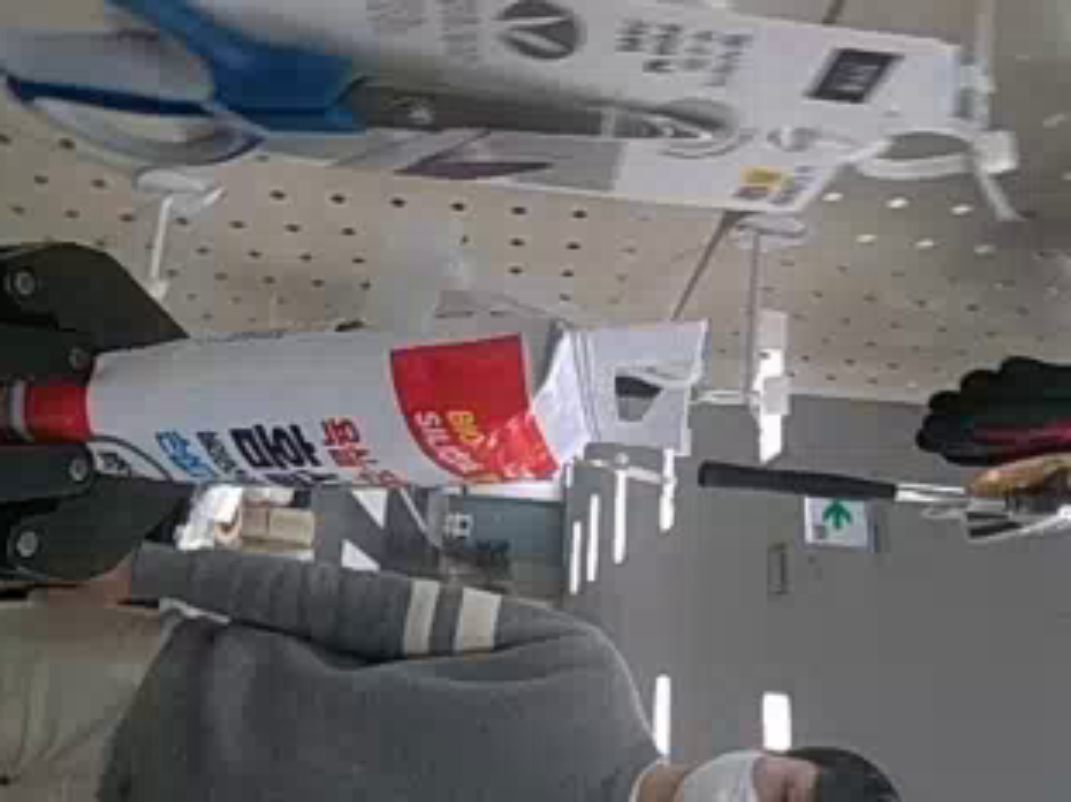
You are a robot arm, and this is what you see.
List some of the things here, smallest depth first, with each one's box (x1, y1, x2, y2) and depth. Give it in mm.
1. metal pegboard hook: [135, 169, 225, 301]; 358 mm
2. metal pegboard hook: [674, 211, 808, 404]; 360 mm
3. black-handled tool: [698, 463, 902, 501]; 525 mm

